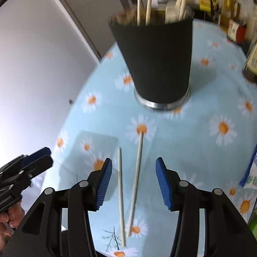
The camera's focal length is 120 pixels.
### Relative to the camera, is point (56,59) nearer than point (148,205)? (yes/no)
No

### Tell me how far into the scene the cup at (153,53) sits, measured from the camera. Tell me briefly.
About 11.3 cm from the camera.

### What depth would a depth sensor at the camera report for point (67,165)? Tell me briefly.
Its depth is about 23.3 cm.

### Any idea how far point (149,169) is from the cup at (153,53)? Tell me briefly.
It comes to 16.5 cm.

